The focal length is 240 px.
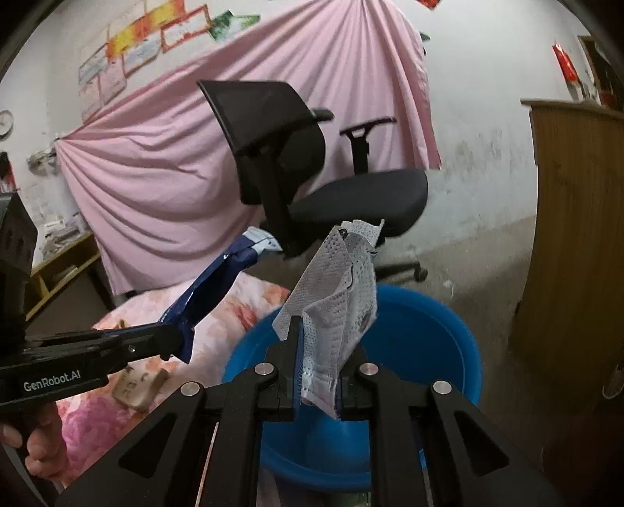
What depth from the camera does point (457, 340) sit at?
211mm

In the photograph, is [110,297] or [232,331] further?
[110,297]

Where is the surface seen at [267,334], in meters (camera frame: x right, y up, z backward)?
(-0.052, -0.091, -0.283)

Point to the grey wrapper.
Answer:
(335,289)

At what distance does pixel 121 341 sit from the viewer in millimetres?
93

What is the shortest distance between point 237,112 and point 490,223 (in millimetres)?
1436

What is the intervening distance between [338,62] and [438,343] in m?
1.080

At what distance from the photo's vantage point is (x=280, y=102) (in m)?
0.708

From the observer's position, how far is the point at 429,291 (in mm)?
925

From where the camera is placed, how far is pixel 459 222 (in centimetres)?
113.1

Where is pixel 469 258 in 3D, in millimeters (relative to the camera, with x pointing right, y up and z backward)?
(812, 9, -1024)

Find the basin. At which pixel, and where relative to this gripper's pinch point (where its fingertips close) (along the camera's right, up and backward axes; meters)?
[429, 335], offset (0.147, -0.057, -0.131)

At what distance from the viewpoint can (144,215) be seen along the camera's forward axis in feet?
3.097

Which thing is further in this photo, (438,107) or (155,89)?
(438,107)

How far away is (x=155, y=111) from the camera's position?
0.761m

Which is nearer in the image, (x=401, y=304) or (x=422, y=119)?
(x=401, y=304)

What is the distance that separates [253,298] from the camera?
1.133 ft

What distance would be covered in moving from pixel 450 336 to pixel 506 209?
144.0 cm

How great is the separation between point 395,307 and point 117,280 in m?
1.416

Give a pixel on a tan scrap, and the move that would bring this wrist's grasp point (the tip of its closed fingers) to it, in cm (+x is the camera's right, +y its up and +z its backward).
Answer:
(139, 386), offset (-16.7, -8.6, -3.4)

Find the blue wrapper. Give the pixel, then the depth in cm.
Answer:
(218, 285), 17.3 cm
